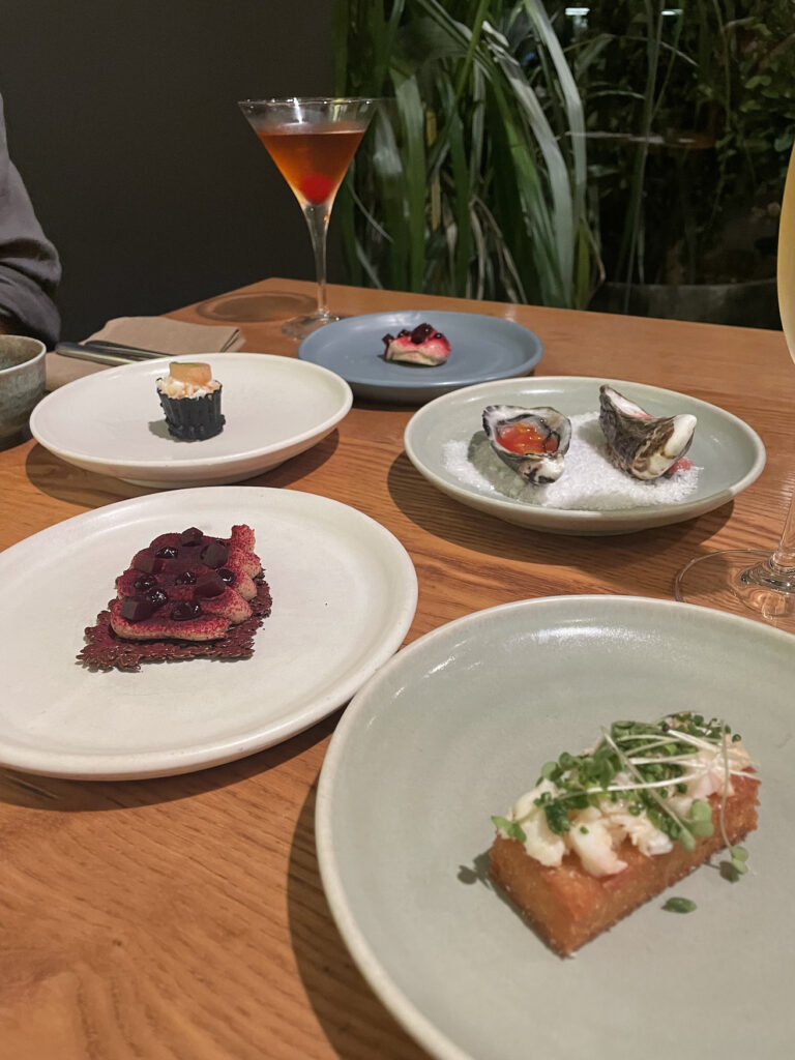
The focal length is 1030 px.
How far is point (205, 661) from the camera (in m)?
0.429
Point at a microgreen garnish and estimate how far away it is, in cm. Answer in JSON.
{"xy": [645, 779], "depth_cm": 35.7}
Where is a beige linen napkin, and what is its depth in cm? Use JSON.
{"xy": [148, 341], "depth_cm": 76.4}
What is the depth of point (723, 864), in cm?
35.8
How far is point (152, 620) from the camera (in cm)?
43.3
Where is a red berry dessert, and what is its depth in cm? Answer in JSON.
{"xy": [183, 602], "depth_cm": 43.5}
